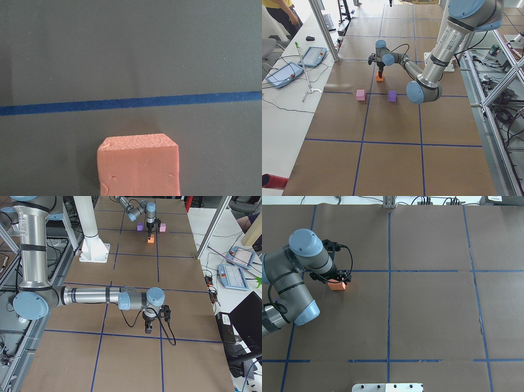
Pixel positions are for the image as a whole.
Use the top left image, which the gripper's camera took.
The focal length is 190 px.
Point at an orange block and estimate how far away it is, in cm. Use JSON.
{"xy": [139, 165], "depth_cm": 13.5}
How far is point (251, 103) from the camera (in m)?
0.20
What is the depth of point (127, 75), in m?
0.20
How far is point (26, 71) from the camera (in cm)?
19.8
